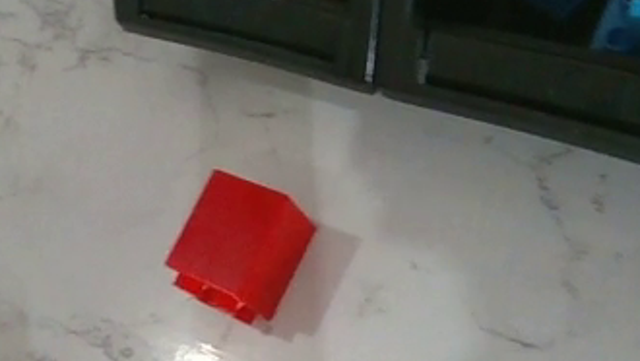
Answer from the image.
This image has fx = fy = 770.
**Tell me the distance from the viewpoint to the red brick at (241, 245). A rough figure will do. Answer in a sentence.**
The red brick at (241, 245) lies at roughly 0.25 meters from the camera.

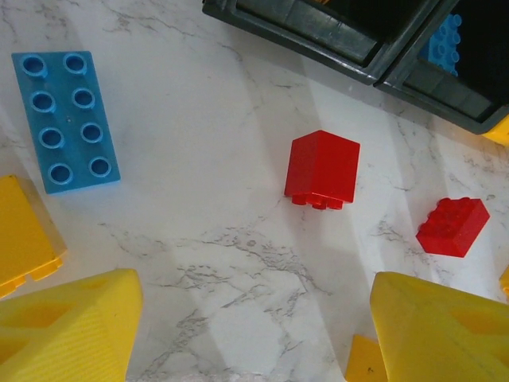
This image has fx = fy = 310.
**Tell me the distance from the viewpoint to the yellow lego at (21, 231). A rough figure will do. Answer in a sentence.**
The yellow lego at (21, 231) lies at roughly 0.12 meters from the camera.

